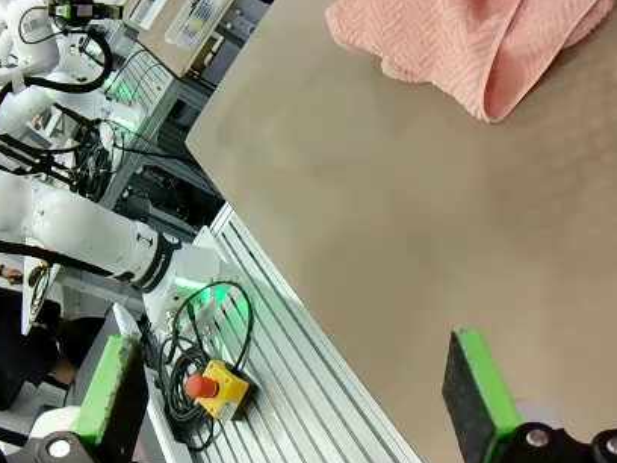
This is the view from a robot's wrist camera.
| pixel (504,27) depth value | 526mm |
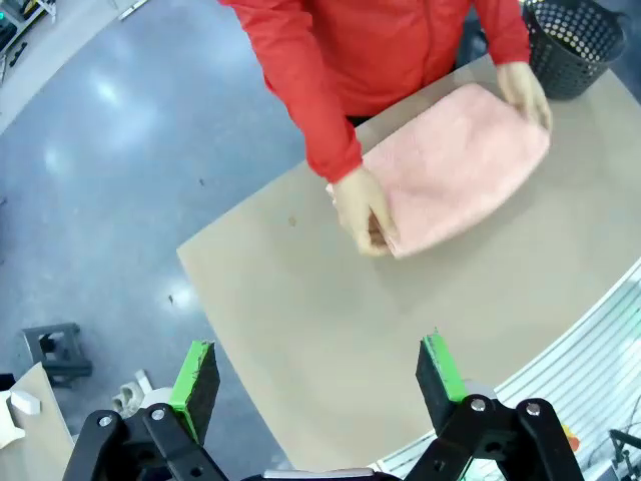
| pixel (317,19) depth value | 529mm |
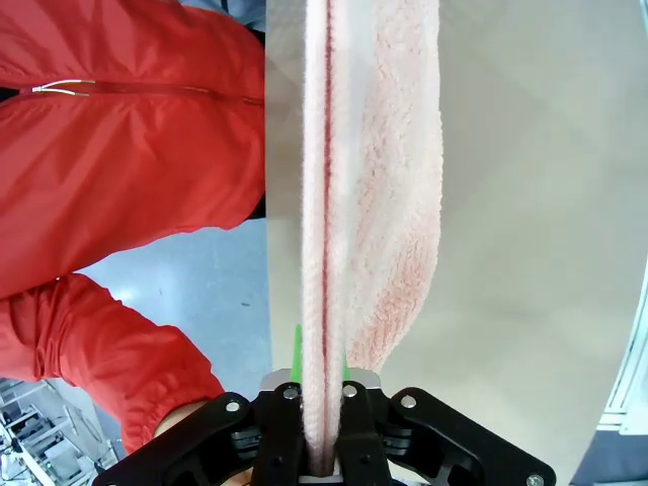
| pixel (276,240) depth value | 600mm |
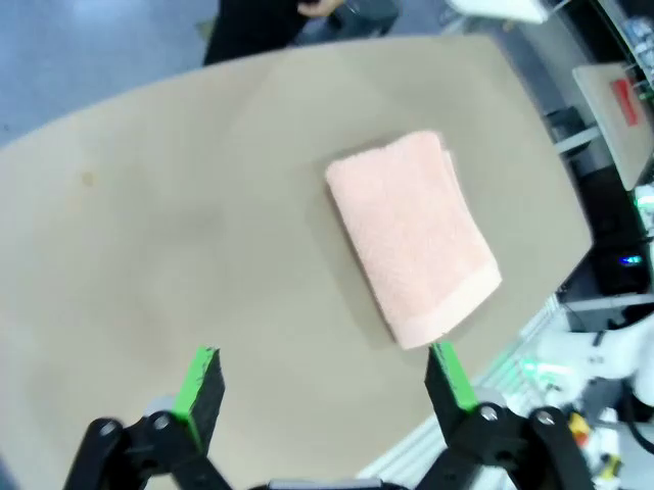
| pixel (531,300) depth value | 635mm |
